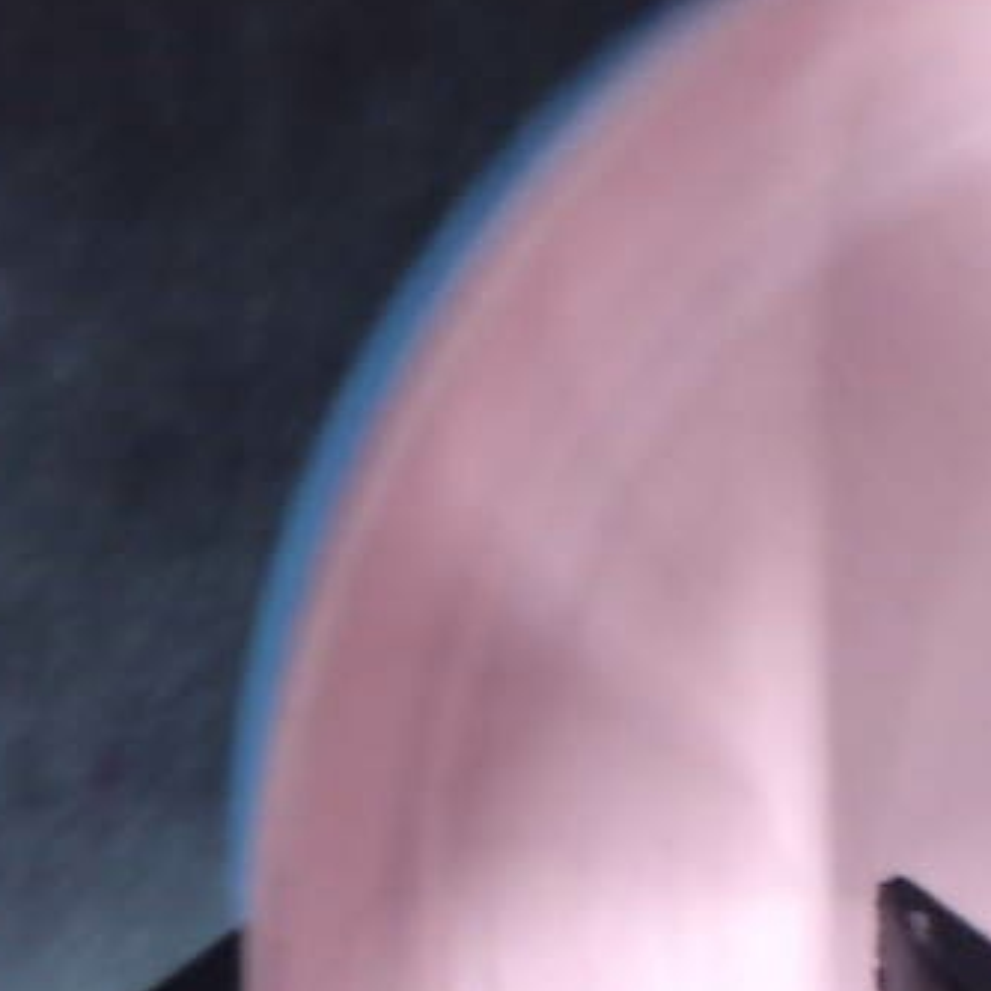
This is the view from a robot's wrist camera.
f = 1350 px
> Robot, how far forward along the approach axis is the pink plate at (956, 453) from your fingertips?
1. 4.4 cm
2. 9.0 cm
1
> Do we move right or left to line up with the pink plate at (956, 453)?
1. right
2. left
1
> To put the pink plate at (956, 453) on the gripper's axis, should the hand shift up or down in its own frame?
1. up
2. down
1
